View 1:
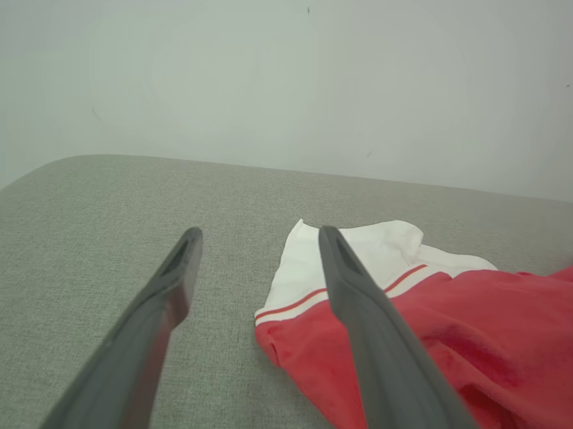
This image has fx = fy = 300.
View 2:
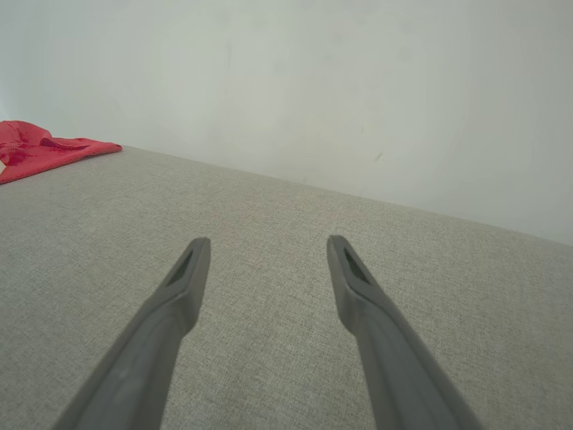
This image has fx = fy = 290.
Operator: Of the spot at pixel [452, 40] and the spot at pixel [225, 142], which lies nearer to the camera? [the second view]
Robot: The spot at pixel [452, 40]
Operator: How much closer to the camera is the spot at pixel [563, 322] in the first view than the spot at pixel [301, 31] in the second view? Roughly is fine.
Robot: 24cm
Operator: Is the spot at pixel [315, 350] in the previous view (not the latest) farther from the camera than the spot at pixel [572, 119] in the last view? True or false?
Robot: False
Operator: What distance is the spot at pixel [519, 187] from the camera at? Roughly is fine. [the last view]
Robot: 40cm
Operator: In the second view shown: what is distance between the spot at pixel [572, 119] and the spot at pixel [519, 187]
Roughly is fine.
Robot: 10cm
